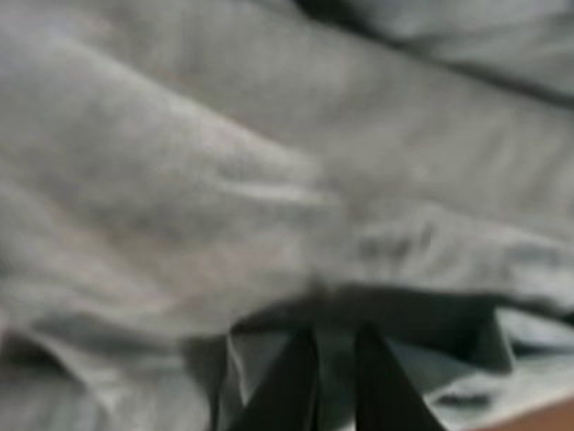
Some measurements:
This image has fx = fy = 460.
The horizontal and vertical correction to target the cloth located at x=249, y=132 is 0.6 inches left and 1.8 inches up.
Looking through the camera, the cloth located at x=249, y=132 is about 3.1 inches away.
